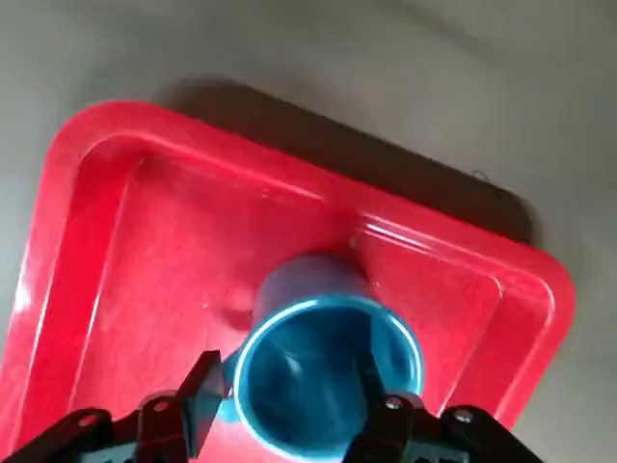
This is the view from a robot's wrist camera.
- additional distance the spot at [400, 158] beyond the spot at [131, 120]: 4.8 cm
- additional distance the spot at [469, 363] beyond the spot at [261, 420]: 8.1 cm
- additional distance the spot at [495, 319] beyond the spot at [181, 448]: 14.0 cm
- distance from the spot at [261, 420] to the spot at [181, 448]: 7.3 cm
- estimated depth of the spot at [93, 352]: 20.6 cm
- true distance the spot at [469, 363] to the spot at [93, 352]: 22.2 cm
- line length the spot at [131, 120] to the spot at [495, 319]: 22.0 cm
